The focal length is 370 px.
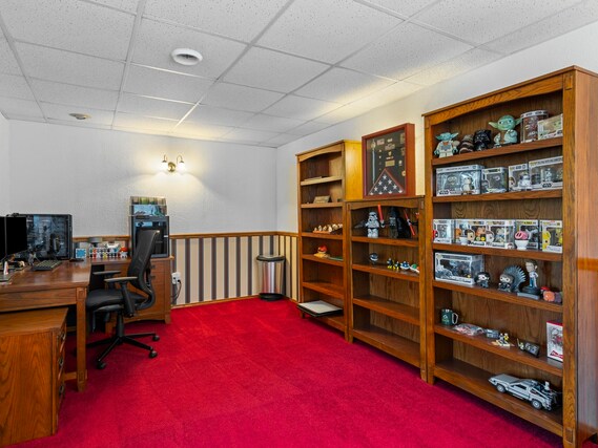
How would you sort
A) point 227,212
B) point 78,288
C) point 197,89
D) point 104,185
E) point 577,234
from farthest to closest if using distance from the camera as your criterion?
point 227,212 > point 104,185 > point 197,89 > point 78,288 > point 577,234

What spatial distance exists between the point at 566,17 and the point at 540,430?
8.35ft

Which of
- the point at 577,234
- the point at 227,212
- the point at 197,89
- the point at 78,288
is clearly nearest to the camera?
the point at 577,234

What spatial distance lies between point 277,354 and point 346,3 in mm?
2943

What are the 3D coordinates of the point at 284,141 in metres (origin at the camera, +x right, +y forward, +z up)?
(-0.23, 5.65, 1.28)

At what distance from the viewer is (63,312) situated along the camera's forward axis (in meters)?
2.66

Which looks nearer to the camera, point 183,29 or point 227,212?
point 183,29

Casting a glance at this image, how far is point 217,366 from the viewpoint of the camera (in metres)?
3.24

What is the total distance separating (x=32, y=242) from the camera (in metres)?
4.10

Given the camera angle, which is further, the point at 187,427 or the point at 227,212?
the point at 227,212

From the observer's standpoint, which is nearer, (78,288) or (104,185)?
(78,288)

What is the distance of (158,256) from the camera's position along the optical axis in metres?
4.54

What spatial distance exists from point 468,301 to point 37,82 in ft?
13.5

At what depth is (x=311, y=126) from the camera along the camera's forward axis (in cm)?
477

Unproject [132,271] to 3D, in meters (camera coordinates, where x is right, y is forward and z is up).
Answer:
(-1.66, 3.58, -0.47)

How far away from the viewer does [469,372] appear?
2.82 metres

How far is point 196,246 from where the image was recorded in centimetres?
541

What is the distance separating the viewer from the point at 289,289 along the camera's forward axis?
18.9 ft

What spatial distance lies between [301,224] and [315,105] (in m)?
1.55

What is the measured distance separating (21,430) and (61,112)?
3.29 metres

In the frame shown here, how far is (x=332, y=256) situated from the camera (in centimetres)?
462

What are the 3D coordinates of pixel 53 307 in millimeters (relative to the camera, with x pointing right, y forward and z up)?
(-1942, 2814, -664)

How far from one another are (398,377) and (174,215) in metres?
3.71
